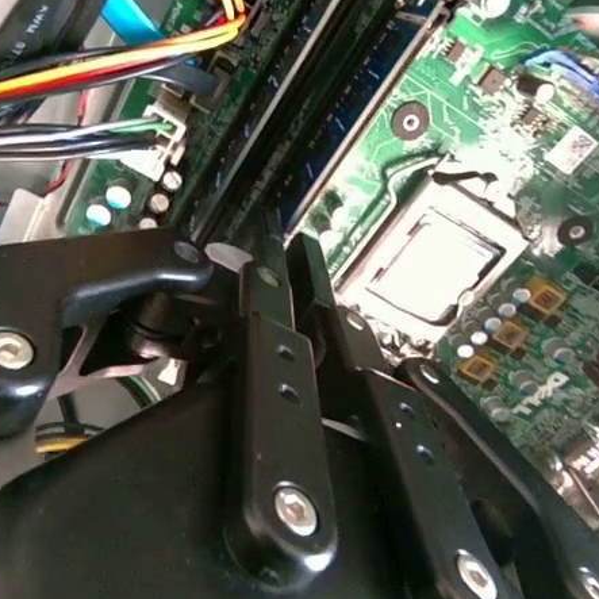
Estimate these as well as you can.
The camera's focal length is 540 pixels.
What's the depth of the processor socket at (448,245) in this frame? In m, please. 0.184m.
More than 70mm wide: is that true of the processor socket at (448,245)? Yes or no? No.
